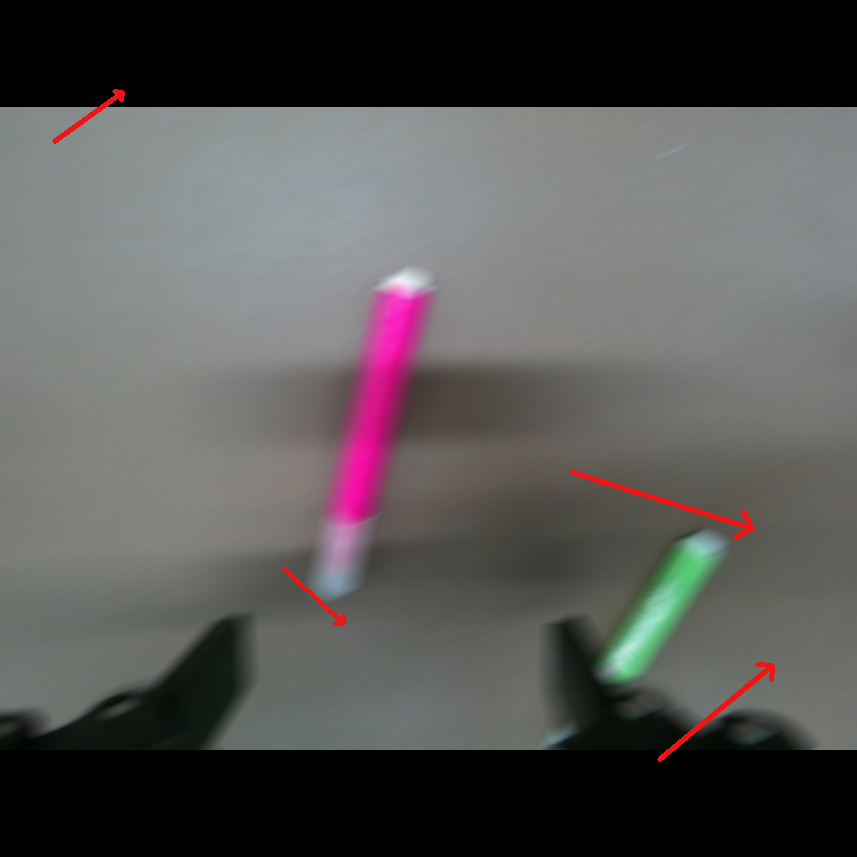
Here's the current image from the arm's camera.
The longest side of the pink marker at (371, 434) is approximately 0.134 m.
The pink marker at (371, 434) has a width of 0.016 m.
